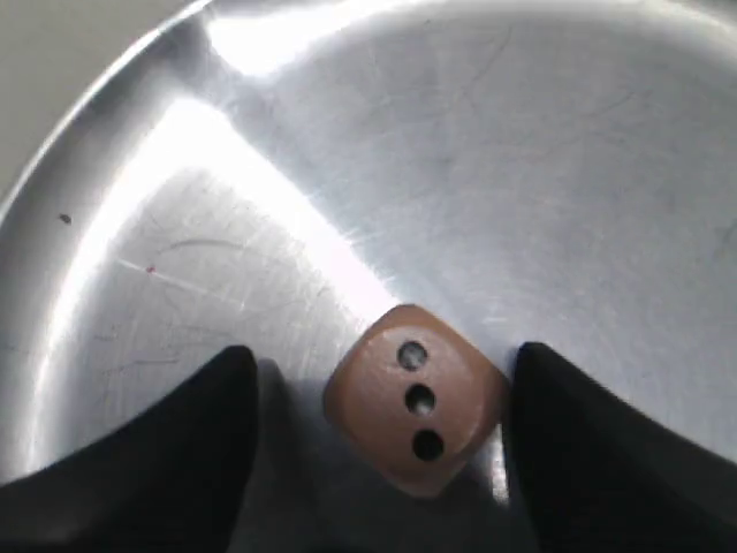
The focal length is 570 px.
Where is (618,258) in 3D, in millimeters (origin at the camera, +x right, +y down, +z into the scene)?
(58, 1, 132)

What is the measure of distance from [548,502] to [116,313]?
0.11 metres

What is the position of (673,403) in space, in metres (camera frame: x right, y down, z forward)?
(0.067, 0.033, 0.126)

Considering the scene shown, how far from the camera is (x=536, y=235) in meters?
0.14

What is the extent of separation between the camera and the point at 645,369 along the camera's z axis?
0.412 feet

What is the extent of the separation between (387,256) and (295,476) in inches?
2.13

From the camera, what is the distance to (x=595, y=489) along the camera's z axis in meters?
0.08

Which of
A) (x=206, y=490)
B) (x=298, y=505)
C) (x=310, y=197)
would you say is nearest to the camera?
(x=206, y=490)

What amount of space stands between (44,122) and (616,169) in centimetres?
15.2

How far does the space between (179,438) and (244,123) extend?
3.73 inches

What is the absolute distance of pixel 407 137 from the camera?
0.15 m

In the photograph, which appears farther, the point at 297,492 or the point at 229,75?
the point at 229,75

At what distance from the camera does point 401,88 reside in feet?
0.49

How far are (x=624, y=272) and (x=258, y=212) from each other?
8.9 cm

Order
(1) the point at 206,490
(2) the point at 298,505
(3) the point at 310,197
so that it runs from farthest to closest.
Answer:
(3) the point at 310,197 > (2) the point at 298,505 > (1) the point at 206,490

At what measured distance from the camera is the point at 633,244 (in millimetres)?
133

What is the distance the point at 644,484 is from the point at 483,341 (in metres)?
0.06

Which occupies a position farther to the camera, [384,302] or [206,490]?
[384,302]

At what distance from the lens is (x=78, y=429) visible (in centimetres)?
13.4

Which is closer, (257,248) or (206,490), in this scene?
(206,490)

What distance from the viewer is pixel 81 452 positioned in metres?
0.08

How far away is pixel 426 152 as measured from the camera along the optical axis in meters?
0.14

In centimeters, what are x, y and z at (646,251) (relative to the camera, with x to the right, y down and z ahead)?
(6.5, 0.0, 13.2)
